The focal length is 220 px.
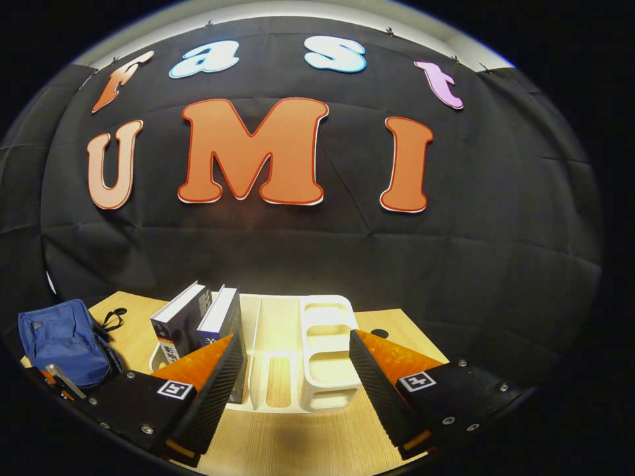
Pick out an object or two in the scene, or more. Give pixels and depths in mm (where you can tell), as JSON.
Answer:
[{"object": "schoolbag", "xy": [60, 337]}, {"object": "books", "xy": [182, 320], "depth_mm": 245}, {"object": "bookshelf", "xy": [325, 350], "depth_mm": 299}]

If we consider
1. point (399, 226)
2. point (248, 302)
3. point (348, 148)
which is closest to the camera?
point (248, 302)

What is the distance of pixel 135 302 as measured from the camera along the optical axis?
0.53 meters

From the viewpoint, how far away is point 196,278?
548mm

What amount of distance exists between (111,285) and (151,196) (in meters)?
0.53

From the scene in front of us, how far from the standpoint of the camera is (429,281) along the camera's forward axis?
662 millimetres

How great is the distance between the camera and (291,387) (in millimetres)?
330

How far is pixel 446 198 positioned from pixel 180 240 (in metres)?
0.82

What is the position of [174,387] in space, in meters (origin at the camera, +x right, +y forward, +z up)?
(-0.058, 0.053, -0.074)

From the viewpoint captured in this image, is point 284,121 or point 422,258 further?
point 422,258

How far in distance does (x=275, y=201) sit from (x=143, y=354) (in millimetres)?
567

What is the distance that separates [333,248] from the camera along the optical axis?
0.56 metres

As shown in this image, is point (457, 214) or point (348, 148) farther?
point (457, 214)

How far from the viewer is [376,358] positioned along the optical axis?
0.10 metres

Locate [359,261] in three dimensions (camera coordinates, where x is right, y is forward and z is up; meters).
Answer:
(0.120, 0.589, -0.074)

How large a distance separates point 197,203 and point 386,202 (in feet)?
1.63

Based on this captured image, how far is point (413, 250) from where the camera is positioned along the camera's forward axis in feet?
2.01

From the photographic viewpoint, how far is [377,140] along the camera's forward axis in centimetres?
50.3
